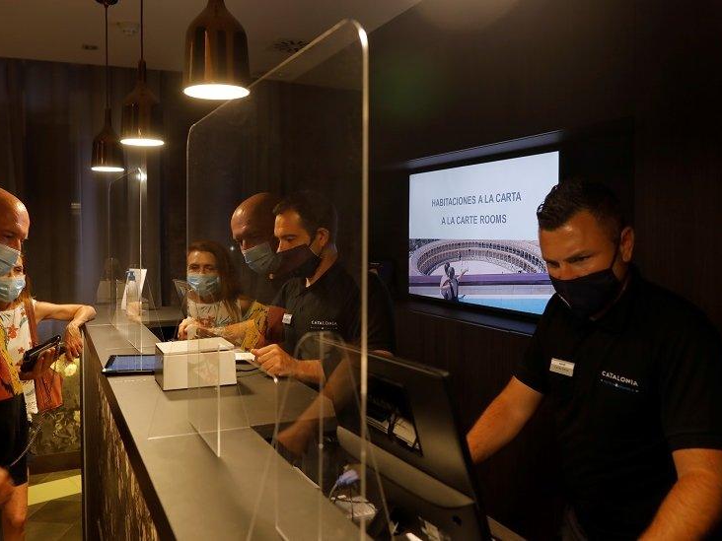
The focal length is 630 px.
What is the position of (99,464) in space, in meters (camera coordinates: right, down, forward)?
(-1.15, 0.86, 2.72)

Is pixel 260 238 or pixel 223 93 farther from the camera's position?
pixel 223 93

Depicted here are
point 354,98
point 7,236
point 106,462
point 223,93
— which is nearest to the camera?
point 354,98

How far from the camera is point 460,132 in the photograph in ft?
11.8

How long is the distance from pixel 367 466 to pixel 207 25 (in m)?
1.08

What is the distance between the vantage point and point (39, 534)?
3395 mm

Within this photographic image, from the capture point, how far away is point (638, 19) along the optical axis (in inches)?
98.5

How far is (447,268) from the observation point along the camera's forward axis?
3.87 m

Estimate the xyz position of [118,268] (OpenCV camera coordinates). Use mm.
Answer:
(-1579, -13, 4044)

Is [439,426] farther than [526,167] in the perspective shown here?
No

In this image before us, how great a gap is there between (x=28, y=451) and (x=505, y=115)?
2.64 m

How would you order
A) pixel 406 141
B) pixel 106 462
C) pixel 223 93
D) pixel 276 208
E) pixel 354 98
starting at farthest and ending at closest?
pixel 406 141
pixel 106 462
pixel 223 93
pixel 276 208
pixel 354 98

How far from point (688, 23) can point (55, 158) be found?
4.29 meters

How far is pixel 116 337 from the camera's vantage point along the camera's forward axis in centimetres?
318

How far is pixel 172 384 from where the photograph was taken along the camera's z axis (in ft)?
6.77

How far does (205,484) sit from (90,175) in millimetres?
4161

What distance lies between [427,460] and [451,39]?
3098 millimetres

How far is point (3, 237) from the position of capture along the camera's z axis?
2.01 meters

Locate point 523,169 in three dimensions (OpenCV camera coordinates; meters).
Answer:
(0.82, -0.52, 3.26)

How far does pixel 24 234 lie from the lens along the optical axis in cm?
214

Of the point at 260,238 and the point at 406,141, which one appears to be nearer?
the point at 260,238

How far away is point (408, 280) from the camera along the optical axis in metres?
4.24

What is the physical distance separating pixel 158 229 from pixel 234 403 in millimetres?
3753
